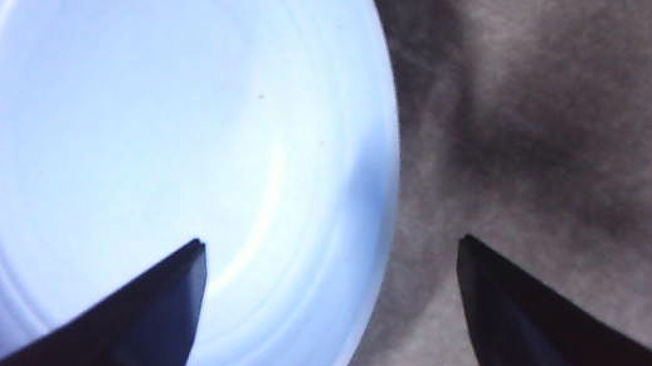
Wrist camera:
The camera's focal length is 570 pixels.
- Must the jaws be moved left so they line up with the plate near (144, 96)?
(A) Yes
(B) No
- A
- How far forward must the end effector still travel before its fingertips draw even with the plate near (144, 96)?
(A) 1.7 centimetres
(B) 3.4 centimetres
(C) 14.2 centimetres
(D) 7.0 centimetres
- D
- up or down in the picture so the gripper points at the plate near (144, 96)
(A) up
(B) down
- A
